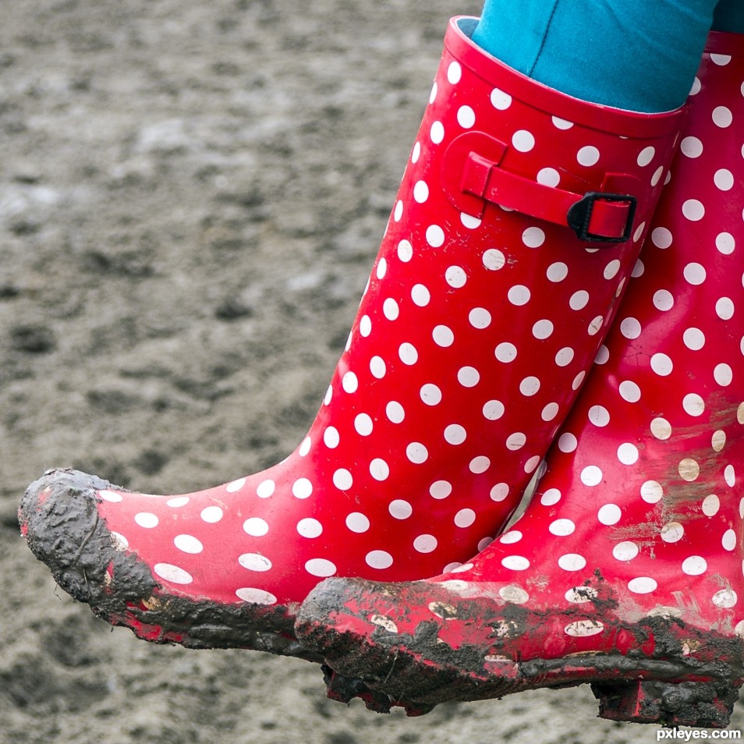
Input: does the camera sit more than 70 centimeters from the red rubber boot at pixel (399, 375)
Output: Yes.
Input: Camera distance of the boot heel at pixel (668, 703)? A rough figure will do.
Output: 97 centimeters.
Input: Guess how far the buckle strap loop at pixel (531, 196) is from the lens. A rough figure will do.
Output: 91 centimeters.
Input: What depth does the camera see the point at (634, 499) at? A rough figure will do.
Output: 98 centimeters.
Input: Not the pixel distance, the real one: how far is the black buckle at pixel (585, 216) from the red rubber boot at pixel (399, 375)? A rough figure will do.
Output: 15 centimeters.
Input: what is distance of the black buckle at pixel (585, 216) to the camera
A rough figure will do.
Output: 91 centimeters.
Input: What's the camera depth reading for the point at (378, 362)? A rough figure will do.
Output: 98 centimeters.
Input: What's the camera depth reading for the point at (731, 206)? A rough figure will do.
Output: 96 centimeters.
